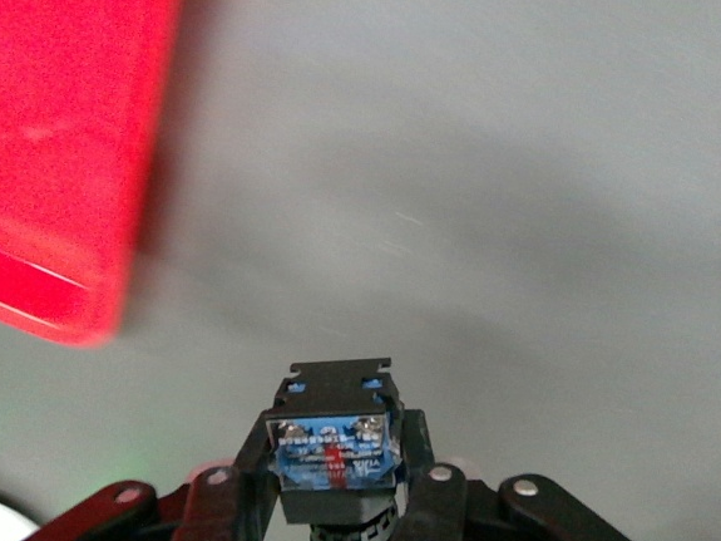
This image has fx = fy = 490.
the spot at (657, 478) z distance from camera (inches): 11.9
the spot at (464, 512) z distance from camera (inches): 4.0
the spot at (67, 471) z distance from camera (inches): 16.0
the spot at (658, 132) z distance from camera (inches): 8.3
